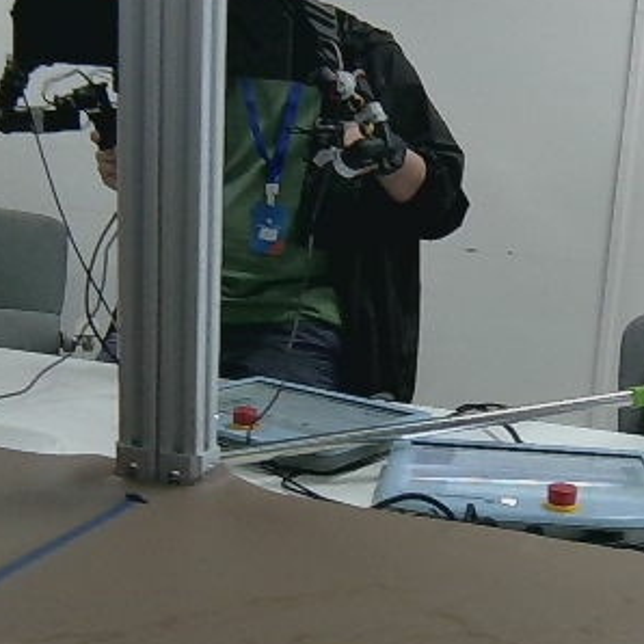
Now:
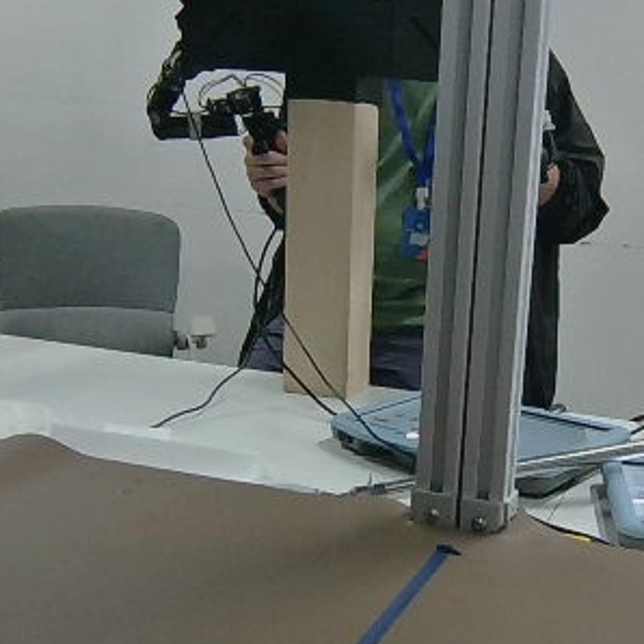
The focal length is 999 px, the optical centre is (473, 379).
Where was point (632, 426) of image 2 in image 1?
[446, 413]
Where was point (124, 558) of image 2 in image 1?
out of view
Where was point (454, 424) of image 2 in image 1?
[149, 379]
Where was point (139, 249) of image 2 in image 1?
[24, 250]
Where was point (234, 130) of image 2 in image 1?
[78, 125]
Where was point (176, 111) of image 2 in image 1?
[20, 105]
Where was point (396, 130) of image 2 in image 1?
[248, 129]
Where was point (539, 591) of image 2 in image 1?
[205, 532]
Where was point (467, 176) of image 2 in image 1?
[151, 147]
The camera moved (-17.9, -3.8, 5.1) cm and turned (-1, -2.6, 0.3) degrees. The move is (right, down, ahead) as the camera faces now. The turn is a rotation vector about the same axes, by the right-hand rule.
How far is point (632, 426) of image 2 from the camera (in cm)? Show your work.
Match in image 1: (446, 413)
Lens distortion: small
Without the rotation = (446, 413) rotated by (1, 2.6, -0.3) degrees = (491, 396)
Disparity in x = 491 - 632 = -141 px
Pixels from centre = 491 - 473 = 18 px
Depth = (focal length * move right - pixels from centre * move ahead) / disparity = (999 * (-17.9) - 18 * 5.1) / (-141) = (-17882.1 - 91.8) / (-141) = -17973.9 / (-141) = 127.5 cm
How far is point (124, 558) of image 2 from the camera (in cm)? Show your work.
Match in image 1: out of view, so can't triangulate
Depth by eye ≈ 59.5 cm
